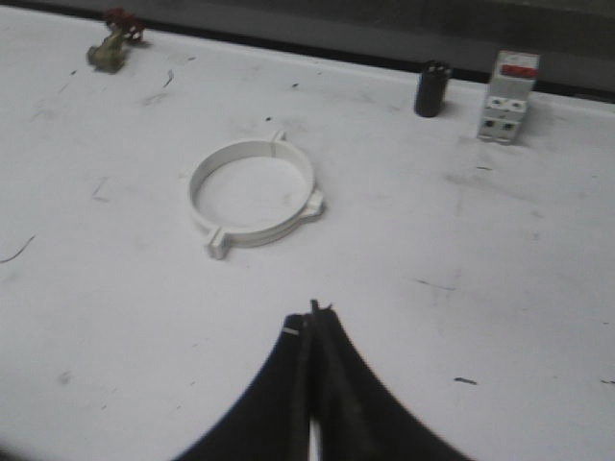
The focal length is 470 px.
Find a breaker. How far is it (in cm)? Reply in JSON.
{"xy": [513, 77], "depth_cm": 44.0}
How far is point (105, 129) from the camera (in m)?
0.53
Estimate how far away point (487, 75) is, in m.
0.54
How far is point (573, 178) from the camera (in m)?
0.45
